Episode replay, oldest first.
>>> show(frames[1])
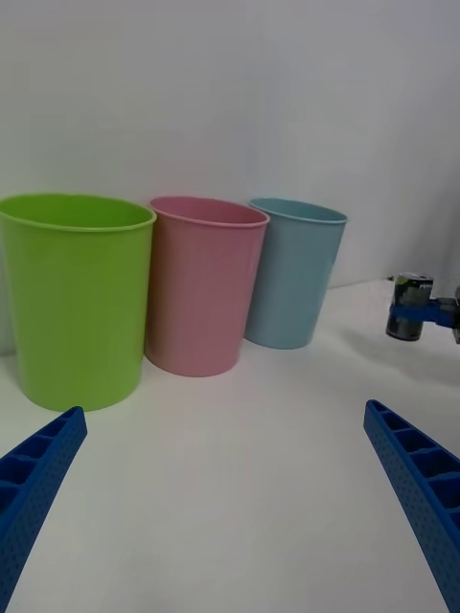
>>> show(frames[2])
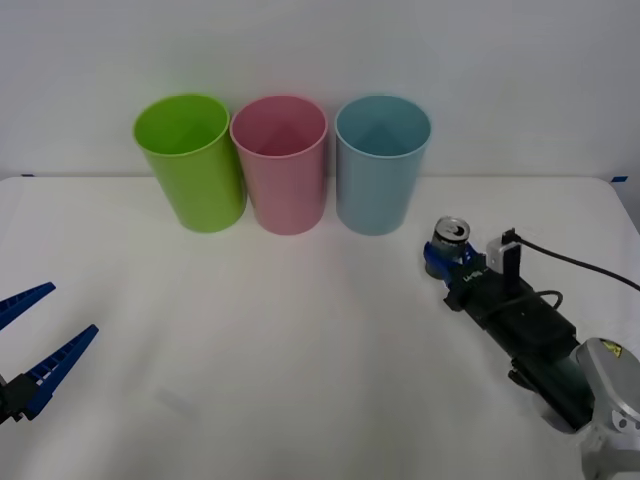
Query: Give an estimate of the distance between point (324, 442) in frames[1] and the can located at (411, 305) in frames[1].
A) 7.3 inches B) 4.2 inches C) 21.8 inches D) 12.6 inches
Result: D
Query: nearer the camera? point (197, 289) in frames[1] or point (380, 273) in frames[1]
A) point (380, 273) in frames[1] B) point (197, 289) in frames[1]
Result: B
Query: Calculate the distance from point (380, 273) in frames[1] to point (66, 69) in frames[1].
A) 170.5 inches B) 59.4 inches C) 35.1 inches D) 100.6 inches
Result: C
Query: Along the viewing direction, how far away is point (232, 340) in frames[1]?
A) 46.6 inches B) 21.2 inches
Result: B
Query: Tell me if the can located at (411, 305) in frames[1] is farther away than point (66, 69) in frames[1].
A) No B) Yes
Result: B
